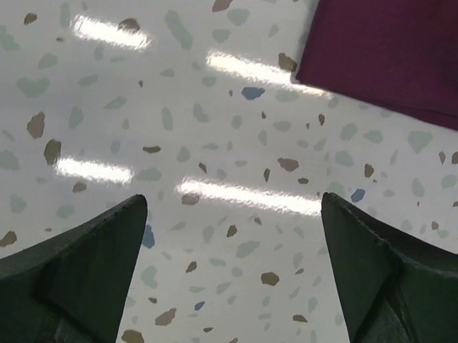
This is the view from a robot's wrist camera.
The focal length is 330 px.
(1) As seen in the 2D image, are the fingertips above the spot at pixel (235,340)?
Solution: Yes
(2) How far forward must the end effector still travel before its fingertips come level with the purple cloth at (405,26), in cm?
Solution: 17.8 cm
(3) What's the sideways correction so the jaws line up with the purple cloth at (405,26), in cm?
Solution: Right 13.9 cm
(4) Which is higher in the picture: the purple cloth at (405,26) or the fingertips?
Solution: The purple cloth at (405,26)
